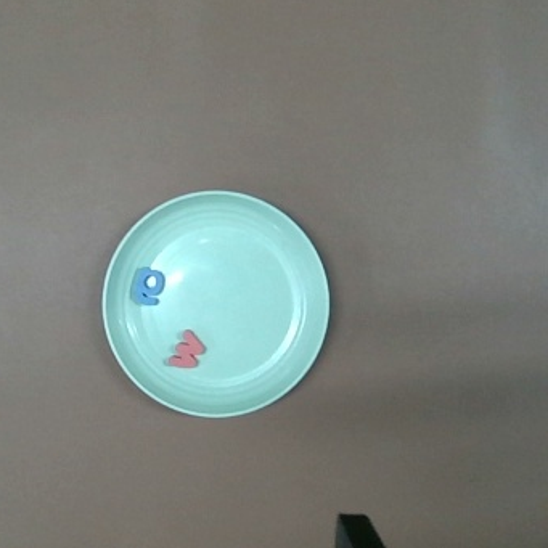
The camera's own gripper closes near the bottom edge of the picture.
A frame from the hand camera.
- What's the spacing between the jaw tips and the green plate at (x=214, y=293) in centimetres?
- 41.4 cm.
